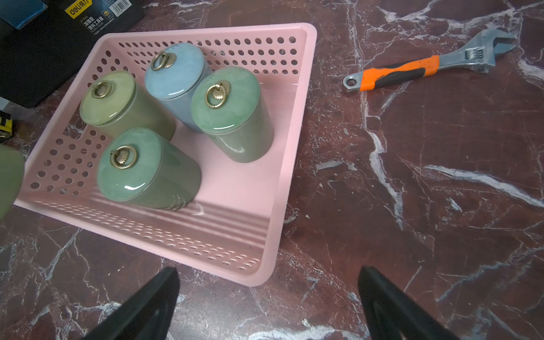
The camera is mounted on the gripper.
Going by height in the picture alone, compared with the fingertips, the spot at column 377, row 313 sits lower.
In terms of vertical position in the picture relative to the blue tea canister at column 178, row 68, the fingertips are further down.
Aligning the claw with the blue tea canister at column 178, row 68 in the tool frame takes 105 mm to the left and 84 mm up.
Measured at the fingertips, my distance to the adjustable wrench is 347 mm.
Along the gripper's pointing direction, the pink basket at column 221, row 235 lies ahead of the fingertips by 119 mm.
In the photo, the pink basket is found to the left of the gripper.
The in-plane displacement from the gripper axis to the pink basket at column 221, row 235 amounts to 60 mm to the left and 94 mm down.
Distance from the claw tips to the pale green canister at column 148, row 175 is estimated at 162 mm.
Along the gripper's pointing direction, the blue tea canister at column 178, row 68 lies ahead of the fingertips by 183 mm.
